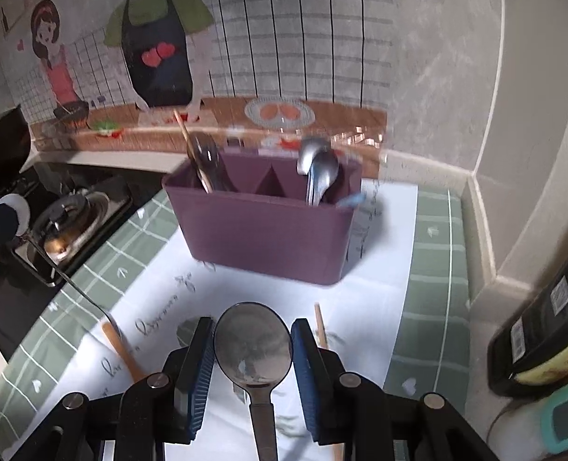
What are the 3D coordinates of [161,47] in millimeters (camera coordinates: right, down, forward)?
(-204, -331, 399)

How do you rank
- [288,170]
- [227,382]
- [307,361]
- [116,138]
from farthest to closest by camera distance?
[116,138]
[288,170]
[227,382]
[307,361]

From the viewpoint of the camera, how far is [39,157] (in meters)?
0.732

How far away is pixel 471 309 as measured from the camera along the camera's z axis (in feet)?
0.811

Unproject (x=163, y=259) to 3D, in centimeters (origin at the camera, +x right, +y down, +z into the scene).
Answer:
(-15.2, 3.5, 33.9)

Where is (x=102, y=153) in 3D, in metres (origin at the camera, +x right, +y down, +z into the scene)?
(-0.459, -0.209, 0.614)

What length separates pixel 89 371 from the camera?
0.221m

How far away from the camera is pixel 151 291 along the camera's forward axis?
0.302 metres

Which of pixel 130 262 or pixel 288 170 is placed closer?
pixel 288 170

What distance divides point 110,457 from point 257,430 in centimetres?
18.5

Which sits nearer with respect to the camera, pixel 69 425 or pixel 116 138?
pixel 69 425

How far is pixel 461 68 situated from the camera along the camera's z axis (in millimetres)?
274

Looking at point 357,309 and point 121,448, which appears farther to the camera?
point 357,309

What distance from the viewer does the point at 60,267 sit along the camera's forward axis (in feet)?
1.036

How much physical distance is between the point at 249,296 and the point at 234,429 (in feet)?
0.454

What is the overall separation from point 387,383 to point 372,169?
1.000ft

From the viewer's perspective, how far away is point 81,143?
25.39 inches

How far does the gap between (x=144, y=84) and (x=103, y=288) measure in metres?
0.406

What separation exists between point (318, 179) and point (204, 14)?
1.077 feet

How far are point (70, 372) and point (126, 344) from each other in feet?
0.264

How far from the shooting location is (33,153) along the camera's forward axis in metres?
0.781

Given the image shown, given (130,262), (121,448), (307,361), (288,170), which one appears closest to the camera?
(121,448)

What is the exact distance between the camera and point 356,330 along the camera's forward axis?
0.853 ft
